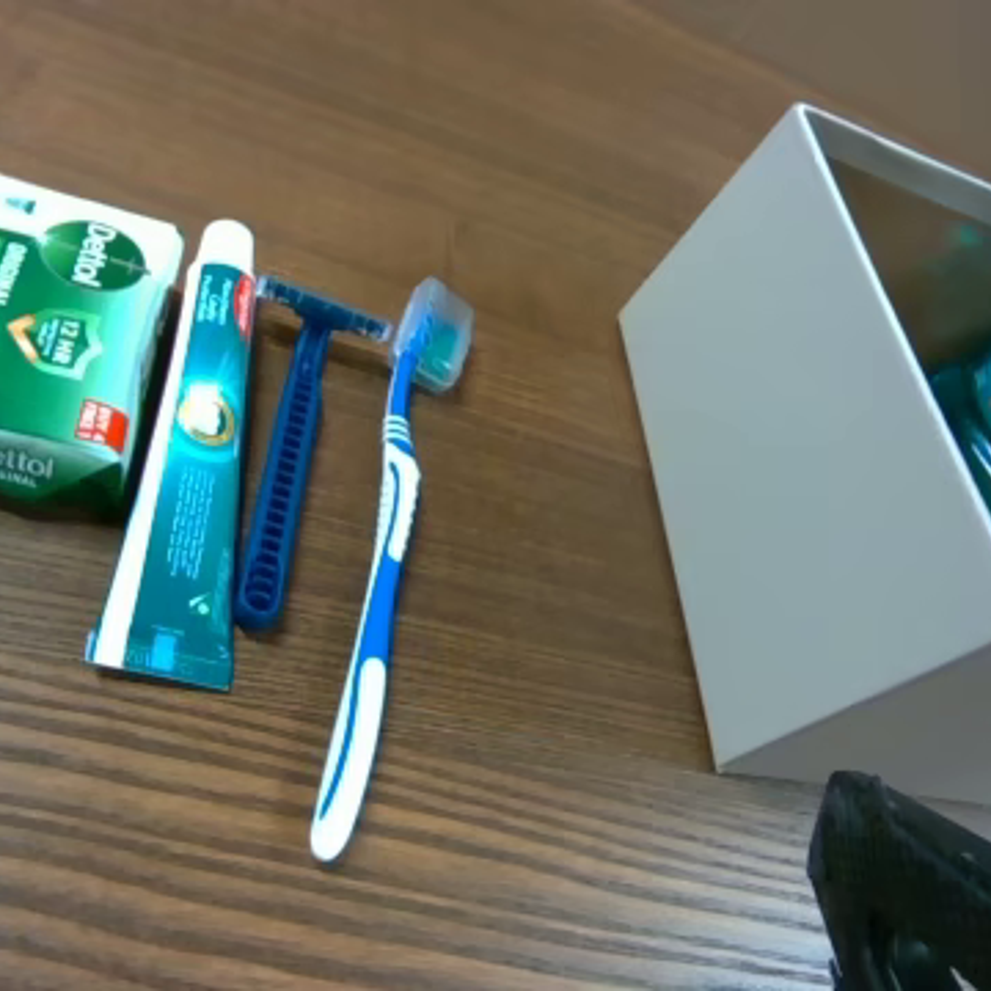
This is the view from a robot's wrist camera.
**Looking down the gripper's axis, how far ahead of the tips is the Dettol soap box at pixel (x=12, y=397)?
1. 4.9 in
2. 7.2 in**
1. 4.9 in

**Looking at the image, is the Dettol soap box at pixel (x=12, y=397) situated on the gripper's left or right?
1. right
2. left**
2. left

